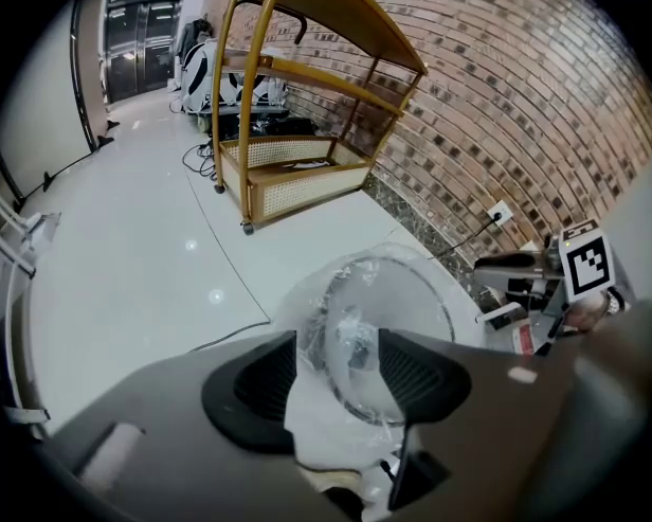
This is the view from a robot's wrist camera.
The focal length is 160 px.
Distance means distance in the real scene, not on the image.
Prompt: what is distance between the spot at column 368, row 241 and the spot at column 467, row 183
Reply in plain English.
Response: A string stretched from the spot at column 368, row 241 to the spot at column 467, row 183 would measure 51.1 cm.

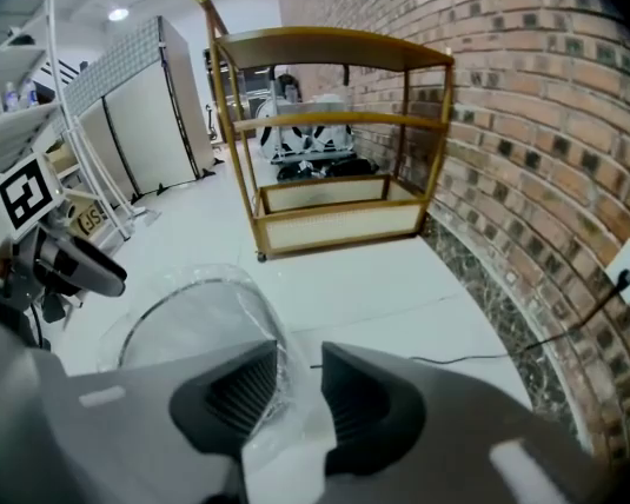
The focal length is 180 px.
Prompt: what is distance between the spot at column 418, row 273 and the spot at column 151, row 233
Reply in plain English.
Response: A string stretched from the spot at column 418, row 273 to the spot at column 151, row 233 would measure 143.2 cm.

